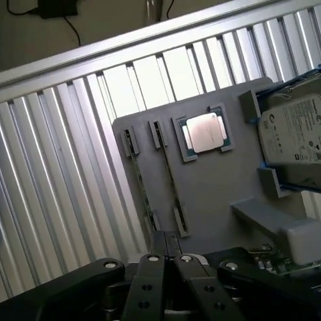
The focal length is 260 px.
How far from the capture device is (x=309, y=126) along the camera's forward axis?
0.237 meters

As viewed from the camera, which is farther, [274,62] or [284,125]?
[274,62]

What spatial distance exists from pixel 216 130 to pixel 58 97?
0.203 metres

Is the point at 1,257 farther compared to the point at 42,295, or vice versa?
the point at 1,257

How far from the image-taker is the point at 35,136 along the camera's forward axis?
32.8 centimetres

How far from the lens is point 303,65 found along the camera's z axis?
1.145 feet

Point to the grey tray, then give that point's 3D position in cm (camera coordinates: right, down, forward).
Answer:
(216, 194), at (7.0, 4.3, 33.7)

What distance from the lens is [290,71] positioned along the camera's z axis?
34.7cm

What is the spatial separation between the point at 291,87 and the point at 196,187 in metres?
0.152

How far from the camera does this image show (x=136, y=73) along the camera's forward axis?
13.15 inches

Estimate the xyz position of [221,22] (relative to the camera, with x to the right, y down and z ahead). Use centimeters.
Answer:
(7.8, -17.8, 34.5)

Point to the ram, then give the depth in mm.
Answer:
[170, 179], 324 mm

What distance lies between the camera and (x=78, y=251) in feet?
1.094

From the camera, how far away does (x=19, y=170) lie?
32.8 cm

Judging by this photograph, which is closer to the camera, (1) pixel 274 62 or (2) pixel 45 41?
(1) pixel 274 62

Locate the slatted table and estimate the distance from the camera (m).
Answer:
[63,168], 0.333 m

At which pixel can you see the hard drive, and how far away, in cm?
[309, 140], 24.3 cm

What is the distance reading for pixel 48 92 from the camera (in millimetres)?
327

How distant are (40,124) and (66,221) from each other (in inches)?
5.10

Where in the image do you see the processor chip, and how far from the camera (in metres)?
(204, 131), 0.320 metres

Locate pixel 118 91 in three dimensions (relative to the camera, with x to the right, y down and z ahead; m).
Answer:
(-0.054, -0.088, 0.333)

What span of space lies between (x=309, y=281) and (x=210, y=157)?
199 millimetres
